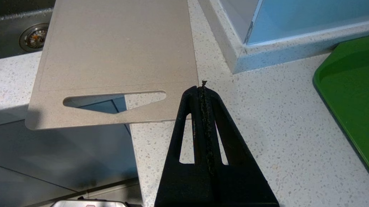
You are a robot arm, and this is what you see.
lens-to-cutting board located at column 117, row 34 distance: 39.7 cm
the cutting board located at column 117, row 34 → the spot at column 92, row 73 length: 8.9 cm
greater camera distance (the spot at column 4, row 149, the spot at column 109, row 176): The spot at column 109, row 176
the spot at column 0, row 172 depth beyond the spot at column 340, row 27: 19.0 cm
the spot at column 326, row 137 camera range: 31.9 cm
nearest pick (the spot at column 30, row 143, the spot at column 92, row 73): The spot at column 92, row 73
